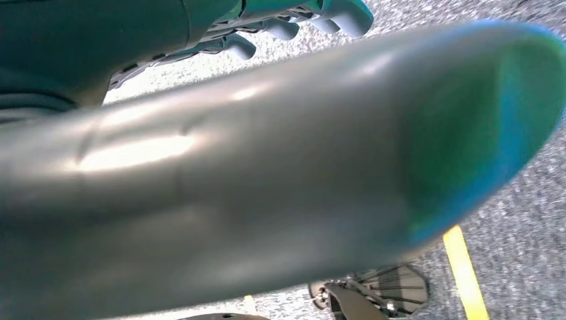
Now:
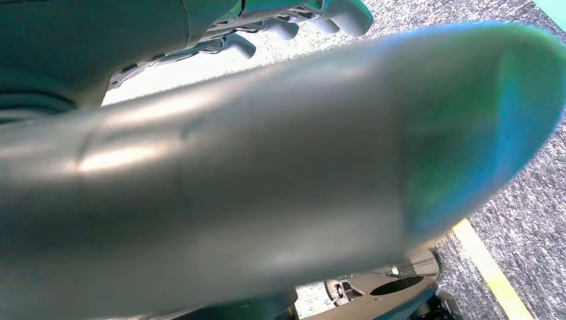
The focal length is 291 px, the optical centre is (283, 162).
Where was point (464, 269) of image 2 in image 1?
[450, 305]
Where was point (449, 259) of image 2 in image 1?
[439, 291]
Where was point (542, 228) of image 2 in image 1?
[544, 290]
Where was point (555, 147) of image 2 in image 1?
out of view
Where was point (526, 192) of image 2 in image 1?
[539, 250]
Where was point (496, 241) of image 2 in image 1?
[492, 289]
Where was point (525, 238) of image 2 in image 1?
[523, 294]
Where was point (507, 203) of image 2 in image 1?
[516, 255]
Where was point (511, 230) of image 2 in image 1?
[511, 282]
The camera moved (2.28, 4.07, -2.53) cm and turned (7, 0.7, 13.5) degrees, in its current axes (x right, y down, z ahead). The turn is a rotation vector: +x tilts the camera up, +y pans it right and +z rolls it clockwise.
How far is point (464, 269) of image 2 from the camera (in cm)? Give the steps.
In image 1: (450, 305)
Lens distortion: small
With the camera's turn undone = (450, 305) rotated by (-7, -0.7, -13.5) degrees = (490, 304)
Parallax in y = 304 − 269 = 35 px
Pixels from centre = 304 − 162 = 142 px
Depth = (focal length × move down − pixels from centre × move ahead) ÷ parallax = (291 × 4.07 − 142 × (-2.53)) ÷ 35 = (1184.37 − (-359.26)) ÷ 35 = 1543.63 ÷ 35 = 44.1 cm
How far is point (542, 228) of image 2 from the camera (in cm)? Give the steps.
In image 1: (544, 290)
Lens distortion: small
With the camera's turn undone = (544, 290) rotated by (-7, -0.7, -13.5) degrees = (578, 264)
Parallax in x = 578 − 542 = 36 px
Pixels from centre = 578 − 283 = 295 px
Depth = (focal length × move right − pixels from centre × move ahead) ÷ parallax = (291 × 2.28 − 295 × (-2.53)) ÷ 36 = (663.48 − (-746.35)) ÷ 36 = 1409.83 ÷ 36 = 39.2 cm
